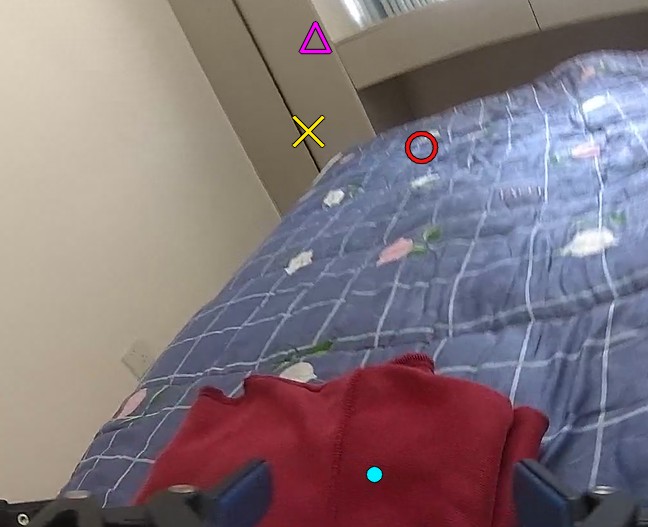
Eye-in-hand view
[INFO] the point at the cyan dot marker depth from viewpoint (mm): 203
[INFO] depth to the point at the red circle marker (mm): 927
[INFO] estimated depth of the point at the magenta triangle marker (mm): 1639
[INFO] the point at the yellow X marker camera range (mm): 1847
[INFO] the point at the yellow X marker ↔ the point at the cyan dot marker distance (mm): 1756
